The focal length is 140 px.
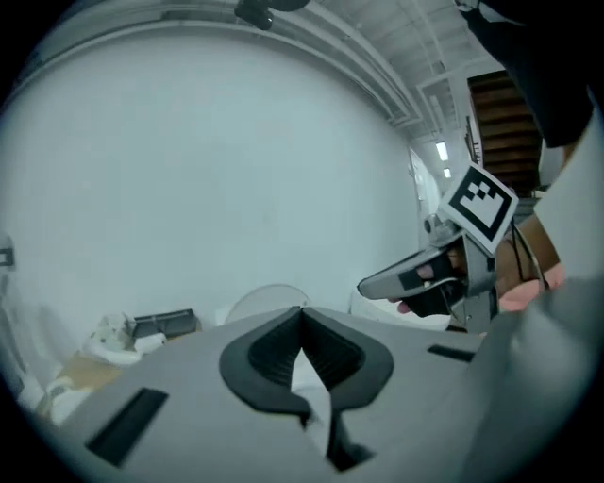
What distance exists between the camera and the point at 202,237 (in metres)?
0.54

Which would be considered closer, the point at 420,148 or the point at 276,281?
the point at 276,281

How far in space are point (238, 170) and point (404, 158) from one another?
7.365ft

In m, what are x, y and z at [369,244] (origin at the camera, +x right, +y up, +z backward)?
(0.551, -0.019, -1.091)

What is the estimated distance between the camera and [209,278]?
549 mm

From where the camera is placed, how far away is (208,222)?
1.806 feet

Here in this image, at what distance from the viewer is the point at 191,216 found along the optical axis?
51.2 cm

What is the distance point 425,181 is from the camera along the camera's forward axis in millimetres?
2096

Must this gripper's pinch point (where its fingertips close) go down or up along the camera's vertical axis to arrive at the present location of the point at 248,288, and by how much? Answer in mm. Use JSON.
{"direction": "down", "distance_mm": 164}

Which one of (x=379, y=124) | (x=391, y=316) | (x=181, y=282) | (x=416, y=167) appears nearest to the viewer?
(x=181, y=282)

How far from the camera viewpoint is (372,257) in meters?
1.11

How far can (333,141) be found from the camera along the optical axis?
3.015ft

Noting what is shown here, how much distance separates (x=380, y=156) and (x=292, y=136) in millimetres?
1054

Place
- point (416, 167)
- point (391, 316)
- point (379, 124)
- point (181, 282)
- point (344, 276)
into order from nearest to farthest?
1. point (181, 282)
2. point (391, 316)
3. point (344, 276)
4. point (379, 124)
5. point (416, 167)

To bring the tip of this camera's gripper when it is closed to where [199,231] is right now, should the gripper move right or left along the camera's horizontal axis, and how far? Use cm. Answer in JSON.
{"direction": "left", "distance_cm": 44.3}

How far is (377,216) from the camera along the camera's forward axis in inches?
45.30

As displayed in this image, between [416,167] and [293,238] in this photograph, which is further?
[416,167]

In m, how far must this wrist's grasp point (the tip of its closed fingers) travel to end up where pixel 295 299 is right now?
0.42

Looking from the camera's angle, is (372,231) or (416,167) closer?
(372,231)

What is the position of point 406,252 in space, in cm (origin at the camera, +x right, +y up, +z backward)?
(125.6, -11.8, -148.3)

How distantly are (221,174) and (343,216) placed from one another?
775 millimetres

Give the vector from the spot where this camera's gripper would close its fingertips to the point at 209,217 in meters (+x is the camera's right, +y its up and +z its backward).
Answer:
(-0.406, 0.163, -0.443)

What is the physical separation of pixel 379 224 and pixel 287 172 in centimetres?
92.0

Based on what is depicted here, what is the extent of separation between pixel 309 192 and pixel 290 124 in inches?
18.70

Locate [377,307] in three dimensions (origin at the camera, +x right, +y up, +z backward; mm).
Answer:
(469, -398, -770)

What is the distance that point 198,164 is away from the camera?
1.686ft

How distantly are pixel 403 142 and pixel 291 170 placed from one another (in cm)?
222.8
